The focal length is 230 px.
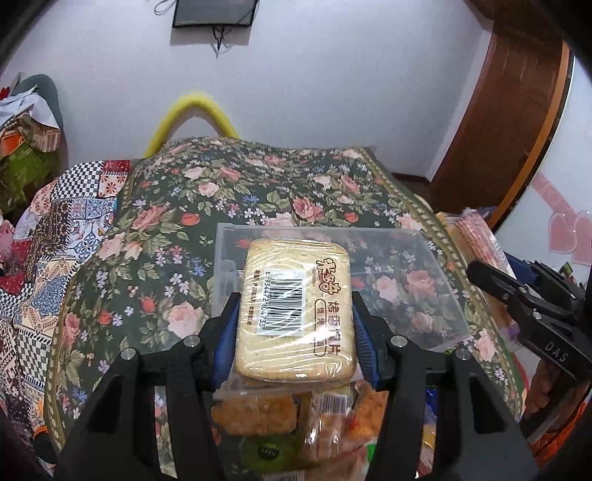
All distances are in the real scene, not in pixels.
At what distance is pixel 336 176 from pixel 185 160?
328 mm

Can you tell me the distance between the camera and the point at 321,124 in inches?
52.87

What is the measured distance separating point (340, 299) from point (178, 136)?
134.9cm

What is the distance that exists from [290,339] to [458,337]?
0.20m

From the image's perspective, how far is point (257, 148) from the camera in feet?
2.02

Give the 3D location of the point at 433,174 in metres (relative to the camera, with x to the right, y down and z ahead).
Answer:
(1.375, -0.647, 1.930)

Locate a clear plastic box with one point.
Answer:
(407, 296)

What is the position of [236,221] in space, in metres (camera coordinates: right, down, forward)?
(-0.085, -0.025, 0.316)

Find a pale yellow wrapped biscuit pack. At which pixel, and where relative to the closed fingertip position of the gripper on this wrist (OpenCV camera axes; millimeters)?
[296, 307], offset (0, -5, -35)

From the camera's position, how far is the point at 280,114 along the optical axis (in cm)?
121.4

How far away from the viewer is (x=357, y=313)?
0.09 m

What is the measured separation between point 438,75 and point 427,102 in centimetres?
28.1

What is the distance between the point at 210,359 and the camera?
0.07 m

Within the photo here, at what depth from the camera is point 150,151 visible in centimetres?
105.9

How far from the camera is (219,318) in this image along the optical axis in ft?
0.29

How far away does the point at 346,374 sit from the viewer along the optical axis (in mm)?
81

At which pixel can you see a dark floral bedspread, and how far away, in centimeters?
(222, 207), 32.4 centimeters

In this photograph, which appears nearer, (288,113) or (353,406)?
(353,406)

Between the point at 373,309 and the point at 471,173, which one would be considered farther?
the point at 471,173
